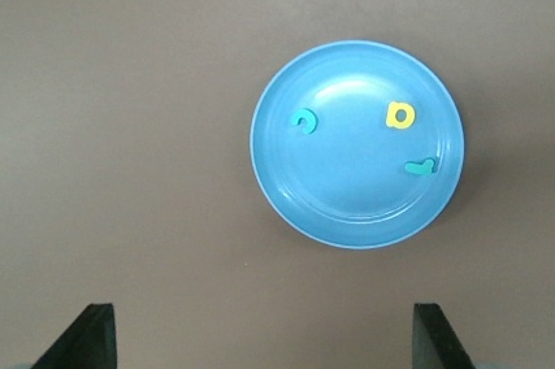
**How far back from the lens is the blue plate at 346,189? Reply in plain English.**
The depth is 49.0 centimetres.

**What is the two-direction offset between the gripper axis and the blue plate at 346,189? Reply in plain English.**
Shift 5.7 centimetres right and 3.0 centimetres down.

